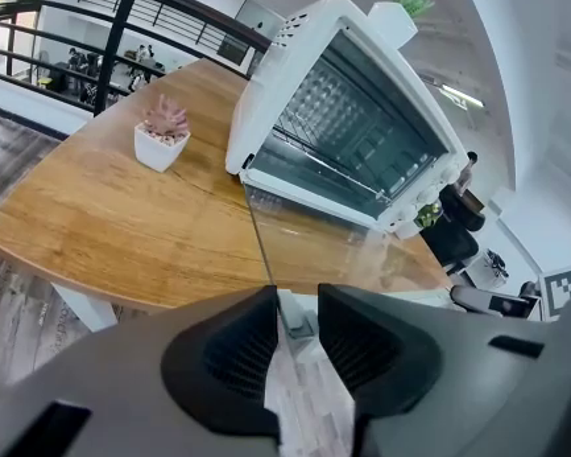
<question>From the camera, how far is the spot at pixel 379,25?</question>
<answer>Approx. 15 cm.</answer>
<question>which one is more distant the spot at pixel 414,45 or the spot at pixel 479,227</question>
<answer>The spot at pixel 414,45.</answer>
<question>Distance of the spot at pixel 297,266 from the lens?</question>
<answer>Approx. 26 cm.</answer>
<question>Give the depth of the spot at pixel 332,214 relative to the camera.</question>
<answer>Approx. 36 cm.</answer>
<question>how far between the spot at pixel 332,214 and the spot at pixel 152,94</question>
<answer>Approx. 42 cm.</answer>
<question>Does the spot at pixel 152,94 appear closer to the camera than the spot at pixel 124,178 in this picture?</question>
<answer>No.</answer>
